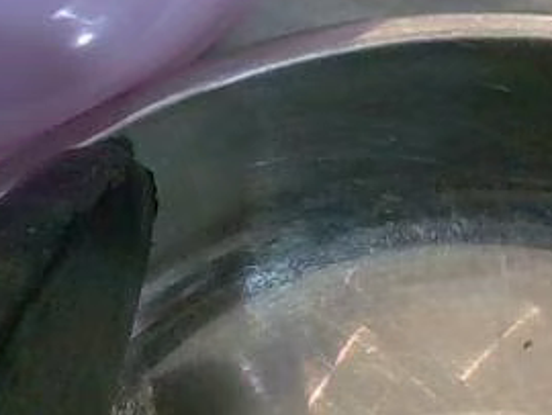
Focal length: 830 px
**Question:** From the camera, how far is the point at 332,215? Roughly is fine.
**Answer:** 12 cm

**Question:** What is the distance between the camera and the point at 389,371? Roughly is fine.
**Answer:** 11 cm

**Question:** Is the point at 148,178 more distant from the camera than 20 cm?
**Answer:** No

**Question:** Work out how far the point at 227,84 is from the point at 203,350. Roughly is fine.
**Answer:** 4 cm

